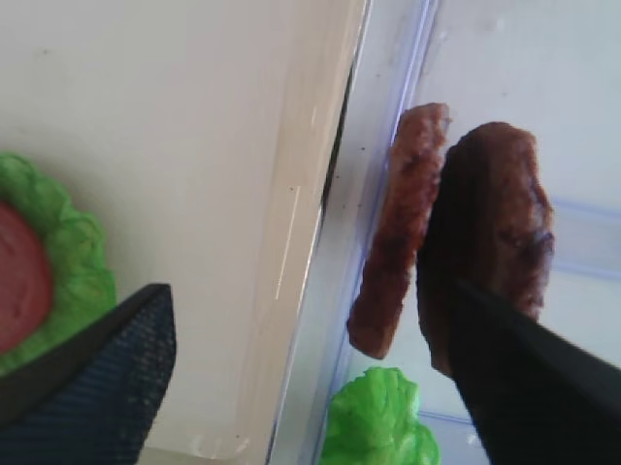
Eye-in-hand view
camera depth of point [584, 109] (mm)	207
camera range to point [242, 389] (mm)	248
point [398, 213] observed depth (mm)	129
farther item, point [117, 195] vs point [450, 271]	point [117, 195]
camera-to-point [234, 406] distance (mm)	251
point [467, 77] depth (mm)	204
